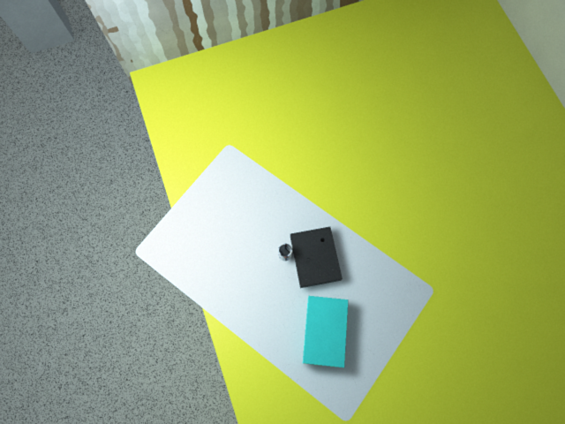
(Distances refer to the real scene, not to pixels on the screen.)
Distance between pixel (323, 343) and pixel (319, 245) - 21.4 centimeters
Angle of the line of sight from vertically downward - 18°
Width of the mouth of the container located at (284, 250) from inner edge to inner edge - 2.7 centimeters
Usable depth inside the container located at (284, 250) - 4.6 centimeters
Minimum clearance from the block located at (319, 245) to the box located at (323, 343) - 2.3 centimeters
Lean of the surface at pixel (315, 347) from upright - 90°
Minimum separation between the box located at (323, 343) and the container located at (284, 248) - 9.5 centimeters
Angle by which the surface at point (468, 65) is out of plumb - 90°
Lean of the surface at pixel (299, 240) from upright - 90°
